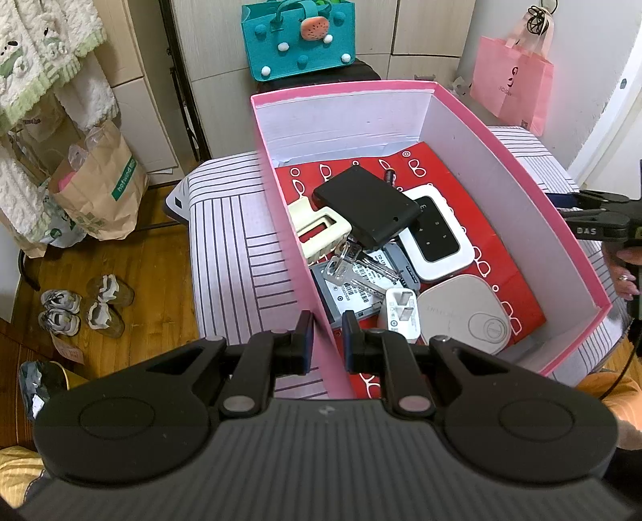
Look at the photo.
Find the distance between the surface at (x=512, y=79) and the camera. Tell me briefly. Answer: From the lens, the surface at (x=512, y=79) is about 727 mm away.
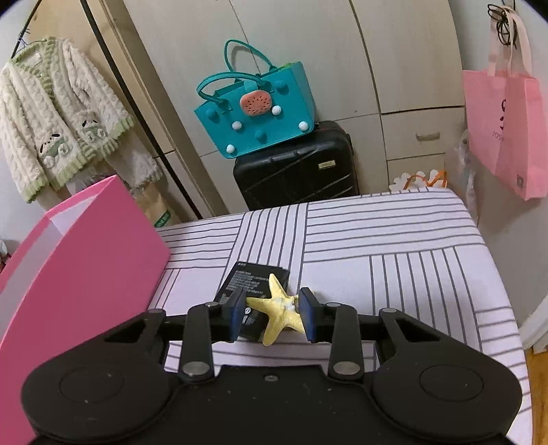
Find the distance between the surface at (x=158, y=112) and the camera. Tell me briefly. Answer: From the lens, the surface at (x=158, y=112) is about 976 mm away.
